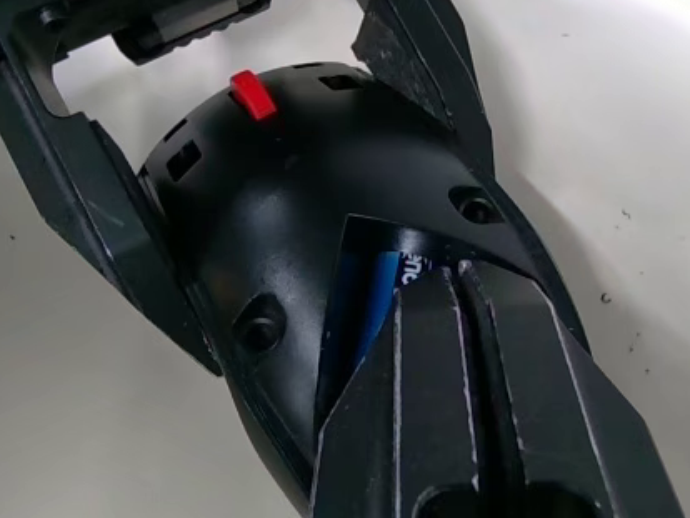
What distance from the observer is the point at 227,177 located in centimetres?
12.4

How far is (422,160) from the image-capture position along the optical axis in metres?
0.121

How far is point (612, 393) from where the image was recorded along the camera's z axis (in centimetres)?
6.6

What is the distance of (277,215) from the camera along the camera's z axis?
115 mm

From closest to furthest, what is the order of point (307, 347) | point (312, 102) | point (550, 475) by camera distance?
point (550, 475)
point (307, 347)
point (312, 102)

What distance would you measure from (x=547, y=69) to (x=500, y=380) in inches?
5.02

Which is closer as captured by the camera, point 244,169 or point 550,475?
point 550,475

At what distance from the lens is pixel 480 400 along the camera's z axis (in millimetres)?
68

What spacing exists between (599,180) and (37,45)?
121mm

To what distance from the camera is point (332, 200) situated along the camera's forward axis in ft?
0.375

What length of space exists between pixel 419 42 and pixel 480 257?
1.93 inches

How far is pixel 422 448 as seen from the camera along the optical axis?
0.060 metres

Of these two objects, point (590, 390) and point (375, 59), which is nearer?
point (590, 390)

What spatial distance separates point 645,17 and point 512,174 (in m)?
0.071

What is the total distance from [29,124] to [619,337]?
0.117m

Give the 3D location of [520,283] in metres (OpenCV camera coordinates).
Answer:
(0.024, 0.003, 0.087)

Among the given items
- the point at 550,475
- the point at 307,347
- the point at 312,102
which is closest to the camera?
the point at 550,475

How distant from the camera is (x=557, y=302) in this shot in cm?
11.0

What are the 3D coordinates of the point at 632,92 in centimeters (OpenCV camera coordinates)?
(7.4, -4.3, 16.2)

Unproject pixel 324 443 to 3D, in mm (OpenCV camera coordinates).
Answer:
(-2, 18, 65)

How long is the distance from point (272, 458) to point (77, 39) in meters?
0.096

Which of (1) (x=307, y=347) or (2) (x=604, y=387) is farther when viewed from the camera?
(1) (x=307, y=347)

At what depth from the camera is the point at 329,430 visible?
0.067m
